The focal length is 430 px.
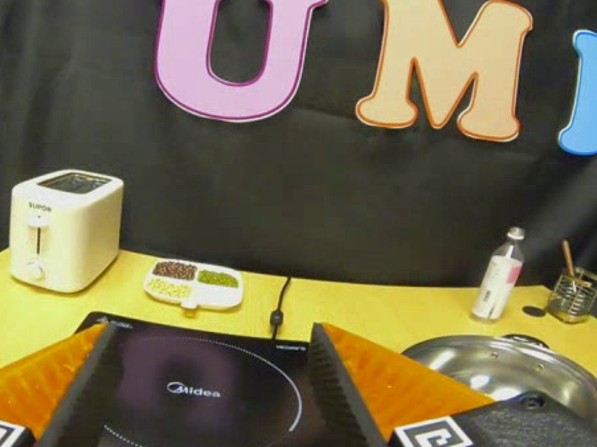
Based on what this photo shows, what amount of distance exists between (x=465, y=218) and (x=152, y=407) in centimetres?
66.7

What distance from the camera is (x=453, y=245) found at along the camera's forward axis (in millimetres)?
804

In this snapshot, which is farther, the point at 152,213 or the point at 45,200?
the point at 152,213

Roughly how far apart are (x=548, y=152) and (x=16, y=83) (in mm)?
1065

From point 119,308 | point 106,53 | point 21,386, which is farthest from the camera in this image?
point 106,53

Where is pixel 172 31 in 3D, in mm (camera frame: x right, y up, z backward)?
(-220, 390, -659)

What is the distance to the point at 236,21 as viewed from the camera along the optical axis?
2.180 feet

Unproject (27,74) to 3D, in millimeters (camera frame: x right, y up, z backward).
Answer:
(-498, 297, -615)

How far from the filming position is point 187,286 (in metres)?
0.64

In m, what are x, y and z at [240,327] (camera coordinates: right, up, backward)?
(-0.076, -0.168, -0.578)

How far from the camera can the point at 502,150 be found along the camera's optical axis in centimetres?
74.6

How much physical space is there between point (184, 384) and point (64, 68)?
2.207 feet

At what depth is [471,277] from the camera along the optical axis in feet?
2.74

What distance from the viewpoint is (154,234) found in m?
0.78

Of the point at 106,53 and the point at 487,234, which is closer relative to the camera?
the point at 106,53

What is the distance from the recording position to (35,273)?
0.50m

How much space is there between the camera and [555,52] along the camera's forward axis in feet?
2.26

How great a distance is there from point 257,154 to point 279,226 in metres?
0.16

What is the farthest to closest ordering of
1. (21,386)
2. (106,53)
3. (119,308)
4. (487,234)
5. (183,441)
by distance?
(487,234) > (106,53) > (119,308) > (183,441) > (21,386)

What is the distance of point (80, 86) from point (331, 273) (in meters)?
0.63

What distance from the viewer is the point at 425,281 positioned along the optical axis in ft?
2.72

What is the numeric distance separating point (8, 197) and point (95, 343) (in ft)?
2.36
